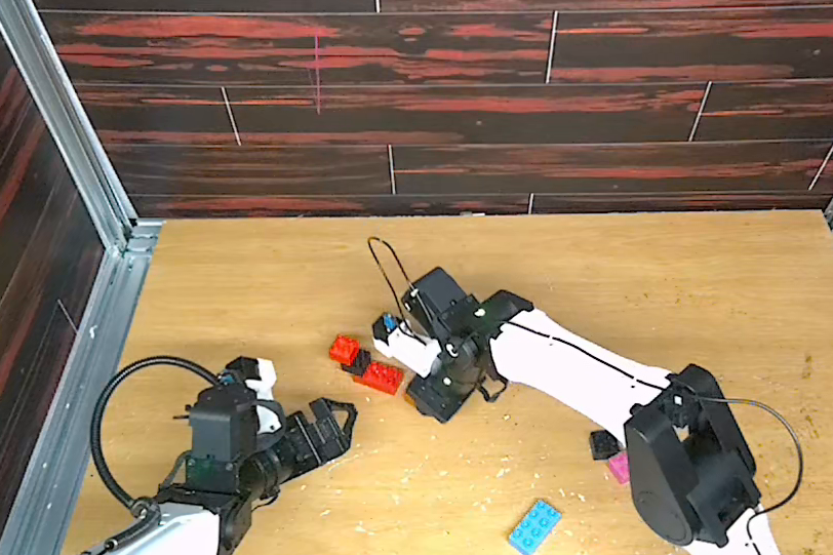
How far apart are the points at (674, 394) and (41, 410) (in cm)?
85.5
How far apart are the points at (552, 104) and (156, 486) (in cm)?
71.7
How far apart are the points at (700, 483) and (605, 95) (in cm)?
61.3
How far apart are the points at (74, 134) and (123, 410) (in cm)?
40.1
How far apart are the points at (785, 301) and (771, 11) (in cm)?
42.2
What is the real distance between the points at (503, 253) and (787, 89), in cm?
46.7
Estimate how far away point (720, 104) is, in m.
1.075
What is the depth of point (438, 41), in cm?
98.1
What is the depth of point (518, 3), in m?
0.939
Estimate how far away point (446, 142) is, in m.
1.122
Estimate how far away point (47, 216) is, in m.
1.060
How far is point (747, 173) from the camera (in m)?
1.189
